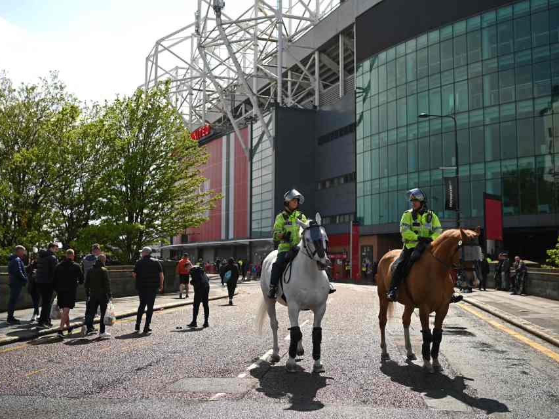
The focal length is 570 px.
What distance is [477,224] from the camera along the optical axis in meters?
44.6

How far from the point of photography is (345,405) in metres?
6.01

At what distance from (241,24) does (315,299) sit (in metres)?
69.0

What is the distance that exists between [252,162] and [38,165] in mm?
51443

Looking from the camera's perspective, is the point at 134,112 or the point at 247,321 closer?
the point at 247,321

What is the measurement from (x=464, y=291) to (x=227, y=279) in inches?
521

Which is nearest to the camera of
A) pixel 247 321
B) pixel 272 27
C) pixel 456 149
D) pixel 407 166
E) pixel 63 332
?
pixel 63 332

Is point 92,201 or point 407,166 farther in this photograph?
point 407,166

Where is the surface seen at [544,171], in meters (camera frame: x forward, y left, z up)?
(42.16, -19.59, 2.84)

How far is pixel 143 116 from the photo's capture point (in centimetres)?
2941

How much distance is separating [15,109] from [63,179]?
152 inches

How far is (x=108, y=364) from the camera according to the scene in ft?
28.2

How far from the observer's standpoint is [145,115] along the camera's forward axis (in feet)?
96.8

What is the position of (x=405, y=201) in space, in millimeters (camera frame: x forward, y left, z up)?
(52864, -11743, 700)

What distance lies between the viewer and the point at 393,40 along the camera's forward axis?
5536 centimetres

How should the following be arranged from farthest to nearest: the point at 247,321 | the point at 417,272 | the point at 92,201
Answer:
the point at 92,201 > the point at 247,321 > the point at 417,272

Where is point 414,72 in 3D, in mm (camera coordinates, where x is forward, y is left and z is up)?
(52865, -12534, 12686)

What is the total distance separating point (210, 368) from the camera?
8.19m

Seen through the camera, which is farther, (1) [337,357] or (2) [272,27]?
(2) [272,27]

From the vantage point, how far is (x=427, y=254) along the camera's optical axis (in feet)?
27.1

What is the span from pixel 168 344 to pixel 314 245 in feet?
14.5

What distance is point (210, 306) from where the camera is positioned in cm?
2204

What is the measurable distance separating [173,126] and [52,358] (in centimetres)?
2205
